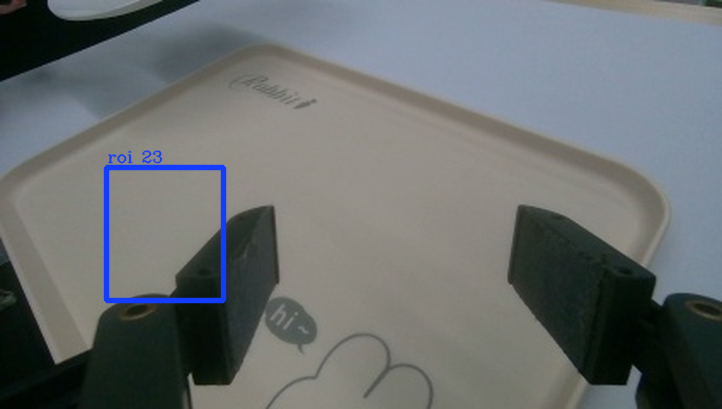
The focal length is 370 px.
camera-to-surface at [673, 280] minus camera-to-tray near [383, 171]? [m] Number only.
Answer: -0.075
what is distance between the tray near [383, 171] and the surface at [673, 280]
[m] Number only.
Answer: 0.163
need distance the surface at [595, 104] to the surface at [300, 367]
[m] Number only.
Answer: 0.264
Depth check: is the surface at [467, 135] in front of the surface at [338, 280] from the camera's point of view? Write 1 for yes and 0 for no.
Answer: 0
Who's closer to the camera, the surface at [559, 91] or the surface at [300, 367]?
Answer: surface at [300, 367]
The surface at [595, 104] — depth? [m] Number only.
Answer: 0.266
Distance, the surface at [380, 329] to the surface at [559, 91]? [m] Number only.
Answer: 0.229
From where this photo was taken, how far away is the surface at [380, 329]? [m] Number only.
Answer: 0.177
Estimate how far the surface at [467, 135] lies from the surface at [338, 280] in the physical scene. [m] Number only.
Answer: 0.139
